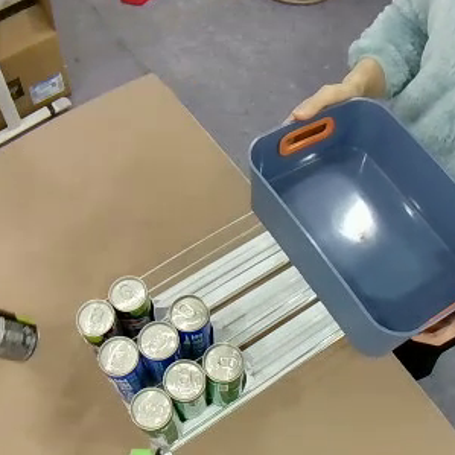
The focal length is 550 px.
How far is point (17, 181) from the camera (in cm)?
88.8
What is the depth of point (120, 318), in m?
0.713
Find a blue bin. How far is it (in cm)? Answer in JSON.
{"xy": [361, 209], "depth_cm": 70.9}
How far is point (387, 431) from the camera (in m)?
0.793
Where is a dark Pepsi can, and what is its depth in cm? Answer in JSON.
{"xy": [189, 314], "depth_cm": 68.0}
